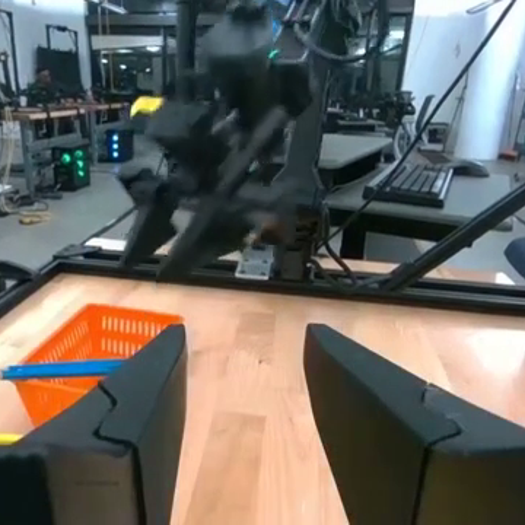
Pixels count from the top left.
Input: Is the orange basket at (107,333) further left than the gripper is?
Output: yep
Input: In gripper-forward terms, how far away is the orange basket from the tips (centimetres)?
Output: 36.4 cm
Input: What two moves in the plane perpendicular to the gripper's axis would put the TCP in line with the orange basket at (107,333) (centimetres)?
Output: left: 12.0 cm / down: 19.0 cm
